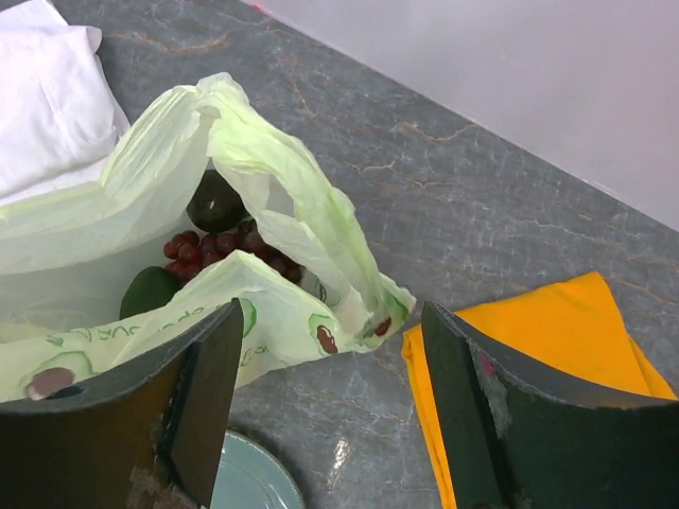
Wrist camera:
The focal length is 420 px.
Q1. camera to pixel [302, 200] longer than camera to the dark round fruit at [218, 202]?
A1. Nope.

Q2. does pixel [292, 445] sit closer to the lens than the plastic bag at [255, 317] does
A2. Nope.

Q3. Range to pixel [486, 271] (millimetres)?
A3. About 472 millimetres.

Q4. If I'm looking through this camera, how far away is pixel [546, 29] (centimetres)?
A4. About 37.5 centimetres.

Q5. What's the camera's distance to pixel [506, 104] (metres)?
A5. About 0.473 metres.

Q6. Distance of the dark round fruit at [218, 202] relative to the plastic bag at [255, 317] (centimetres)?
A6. About 14.4 centimetres.

